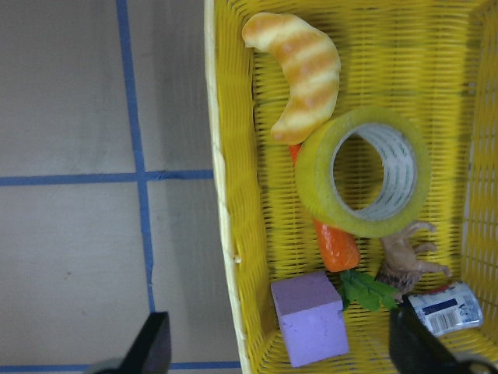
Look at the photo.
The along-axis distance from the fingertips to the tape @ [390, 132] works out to 162 mm.
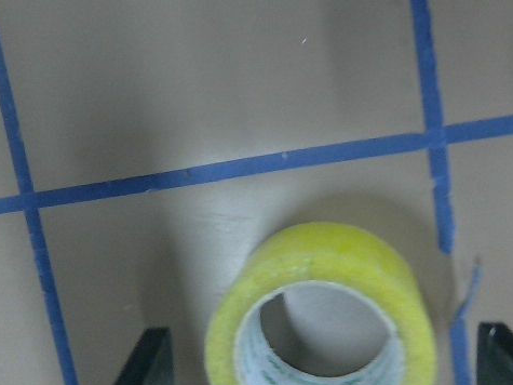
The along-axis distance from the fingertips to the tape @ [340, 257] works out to 76 mm.
